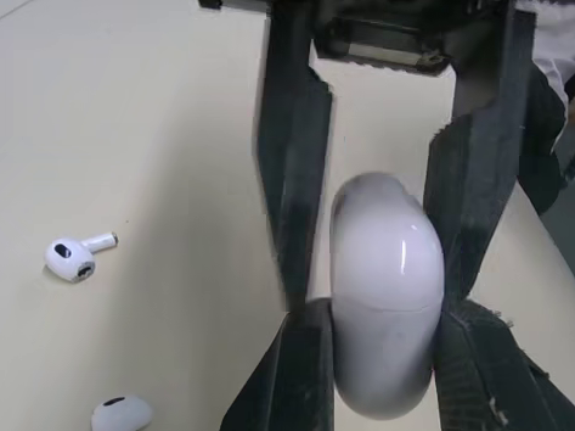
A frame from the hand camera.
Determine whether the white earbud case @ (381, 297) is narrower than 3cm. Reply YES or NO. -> YES
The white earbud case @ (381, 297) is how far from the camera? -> It's about 8cm away.
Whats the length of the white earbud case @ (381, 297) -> It's about 5cm long.
